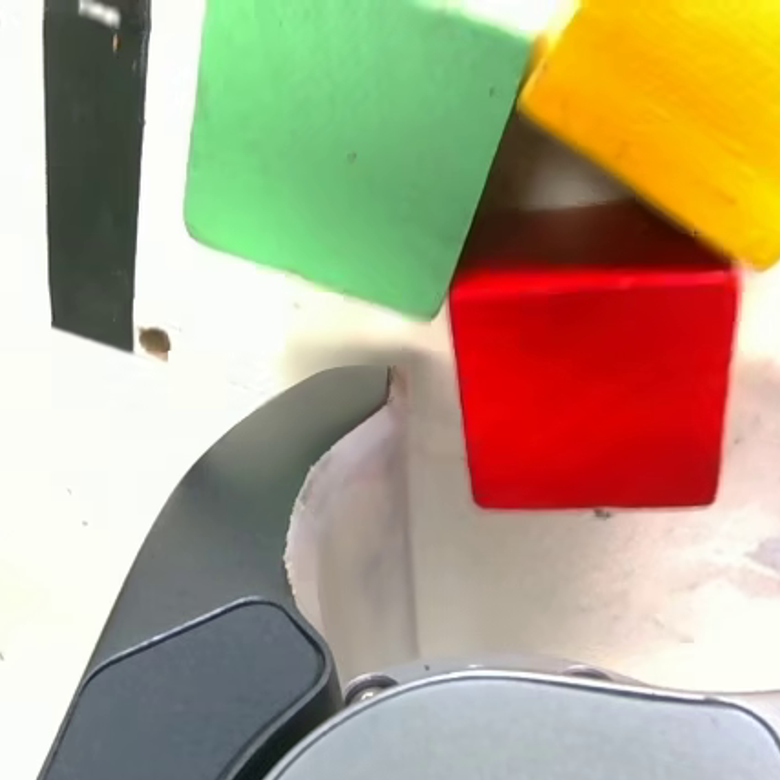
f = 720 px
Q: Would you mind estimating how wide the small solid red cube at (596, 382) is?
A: That'd be about 1.6 in.
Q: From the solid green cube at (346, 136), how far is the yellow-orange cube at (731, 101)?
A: I'd say 1.8 in.
